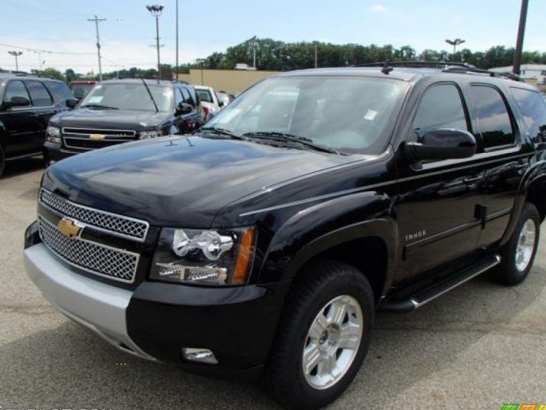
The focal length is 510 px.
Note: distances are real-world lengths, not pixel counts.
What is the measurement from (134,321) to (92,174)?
914mm

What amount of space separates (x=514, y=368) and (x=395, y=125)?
1.84 metres

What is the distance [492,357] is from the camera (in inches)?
141

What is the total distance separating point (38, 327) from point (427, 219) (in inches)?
113

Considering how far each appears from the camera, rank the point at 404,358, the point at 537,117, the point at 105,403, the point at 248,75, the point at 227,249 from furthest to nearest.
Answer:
the point at 248,75 → the point at 537,117 → the point at 404,358 → the point at 105,403 → the point at 227,249

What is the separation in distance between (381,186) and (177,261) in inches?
52.5

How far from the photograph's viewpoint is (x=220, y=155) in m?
3.10

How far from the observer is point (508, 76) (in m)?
5.07

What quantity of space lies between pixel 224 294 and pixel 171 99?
6976mm

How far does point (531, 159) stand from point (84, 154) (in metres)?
3.88

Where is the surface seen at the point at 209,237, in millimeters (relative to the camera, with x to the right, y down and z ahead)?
(-294, 150, 2337)

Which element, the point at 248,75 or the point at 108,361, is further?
the point at 248,75

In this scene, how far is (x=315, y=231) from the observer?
2549 millimetres

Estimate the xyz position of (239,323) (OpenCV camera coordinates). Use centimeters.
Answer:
(-15, 54, 232)

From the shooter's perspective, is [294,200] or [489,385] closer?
[294,200]

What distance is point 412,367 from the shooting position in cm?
340

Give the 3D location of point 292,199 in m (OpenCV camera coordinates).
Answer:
(0.10, -0.03, 2.55)

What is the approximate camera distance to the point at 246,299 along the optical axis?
232 centimetres

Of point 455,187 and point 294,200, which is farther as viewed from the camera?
point 455,187

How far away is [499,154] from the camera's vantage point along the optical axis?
4243mm

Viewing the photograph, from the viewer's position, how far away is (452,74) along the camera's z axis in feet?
12.9

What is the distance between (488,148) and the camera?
4149 millimetres

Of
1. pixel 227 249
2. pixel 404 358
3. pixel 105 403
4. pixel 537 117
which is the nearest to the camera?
pixel 227 249
